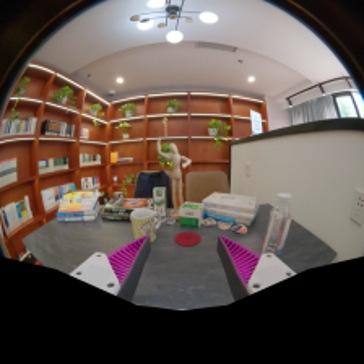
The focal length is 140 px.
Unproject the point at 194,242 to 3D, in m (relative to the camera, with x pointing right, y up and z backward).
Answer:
(0.036, -0.196, -0.421)

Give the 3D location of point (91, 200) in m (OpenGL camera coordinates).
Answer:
(-0.453, -0.097, -0.595)

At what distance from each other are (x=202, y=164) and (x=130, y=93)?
2.041 metres

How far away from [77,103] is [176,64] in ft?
5.429

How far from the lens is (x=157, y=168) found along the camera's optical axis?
2666 millimetres

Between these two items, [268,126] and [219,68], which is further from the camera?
[268,126]

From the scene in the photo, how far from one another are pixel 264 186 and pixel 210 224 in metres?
0.504

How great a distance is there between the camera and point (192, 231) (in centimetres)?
49.9

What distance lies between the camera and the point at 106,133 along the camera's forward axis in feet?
7.851

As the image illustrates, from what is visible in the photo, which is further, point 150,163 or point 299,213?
point 150,163

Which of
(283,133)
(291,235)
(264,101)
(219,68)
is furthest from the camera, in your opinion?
(264,101)

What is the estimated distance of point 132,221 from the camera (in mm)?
413

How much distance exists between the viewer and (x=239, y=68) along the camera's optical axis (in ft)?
5.044

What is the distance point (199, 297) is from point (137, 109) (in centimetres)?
301.4

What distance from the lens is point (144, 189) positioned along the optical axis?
1213 millimetres

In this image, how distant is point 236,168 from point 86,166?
2.220 m

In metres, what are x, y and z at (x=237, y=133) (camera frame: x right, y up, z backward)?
(1.071, 0.916, -2.508)

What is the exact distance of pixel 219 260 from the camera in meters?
0.329

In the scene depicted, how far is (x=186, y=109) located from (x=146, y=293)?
2.777 m

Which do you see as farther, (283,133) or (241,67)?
(241,67)

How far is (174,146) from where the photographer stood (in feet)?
1.896

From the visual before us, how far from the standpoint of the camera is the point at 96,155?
2.252 metres

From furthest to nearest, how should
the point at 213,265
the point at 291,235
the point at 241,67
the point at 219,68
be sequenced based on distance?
1. the point at 219,68
2. the point at 241,67
3. the point at 291,235
4. the point at 213,265
